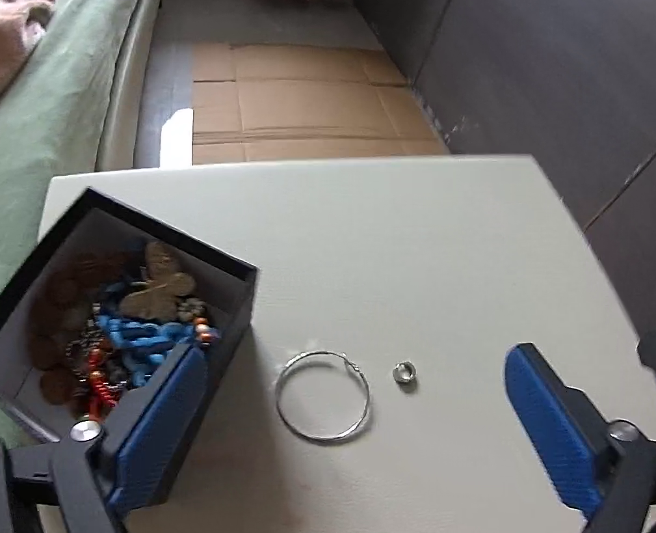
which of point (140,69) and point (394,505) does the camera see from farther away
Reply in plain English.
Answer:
Checking point (140,69) against point (394,505), the farther from the camera turns out to be point (140,69).
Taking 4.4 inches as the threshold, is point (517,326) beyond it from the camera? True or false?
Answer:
True.
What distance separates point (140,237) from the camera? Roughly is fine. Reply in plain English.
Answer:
Looking through the camera, point (140,237) is about 7 inches away.
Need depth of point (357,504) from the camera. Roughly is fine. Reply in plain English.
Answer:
Relative to the camera, point (357,504) sits at a depth of 7 inches.
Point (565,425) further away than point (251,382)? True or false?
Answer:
False.
